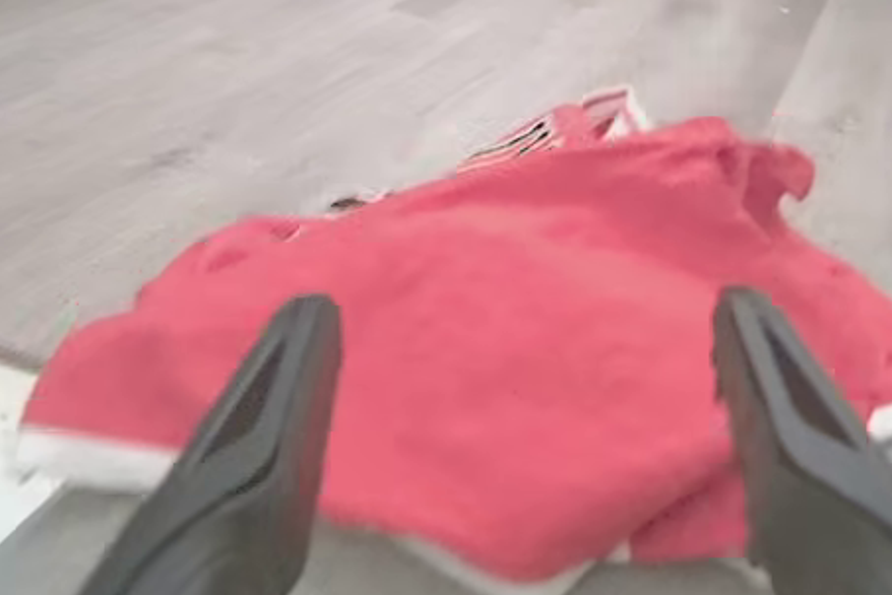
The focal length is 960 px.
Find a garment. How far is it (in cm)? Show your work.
Location: (524, 280)
Opposite edges: (462, 167), (528, 580)
Size in pixels = sqrt((528 - 462)^2 + (580 - 167)^2) = 418 px
Physical size ≈ 13.4 cm
Distance from the camera = focal length * physical size / size in pixels = 960 * 13.4 / 418 = 30.8 cm
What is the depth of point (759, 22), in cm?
206.1
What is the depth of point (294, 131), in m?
1.329
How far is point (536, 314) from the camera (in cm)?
29.0
